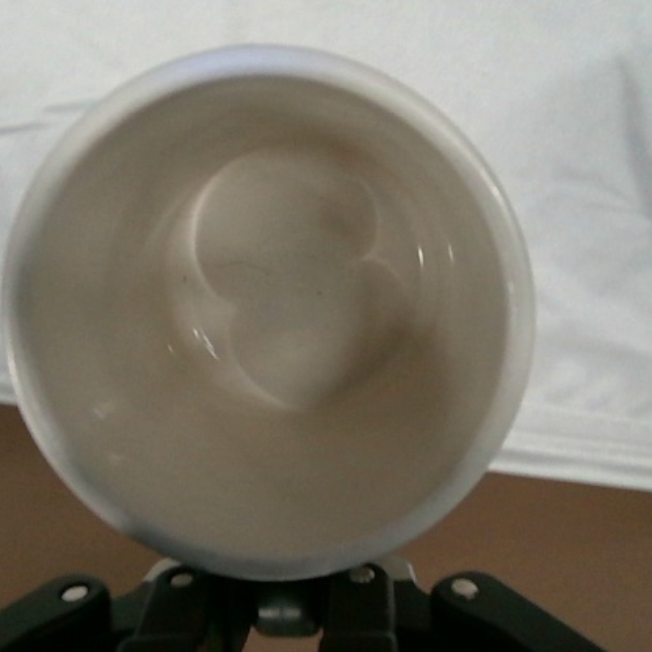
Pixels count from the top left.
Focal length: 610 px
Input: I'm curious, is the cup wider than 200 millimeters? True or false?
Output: false
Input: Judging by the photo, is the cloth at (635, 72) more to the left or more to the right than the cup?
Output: right
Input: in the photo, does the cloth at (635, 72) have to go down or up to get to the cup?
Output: down
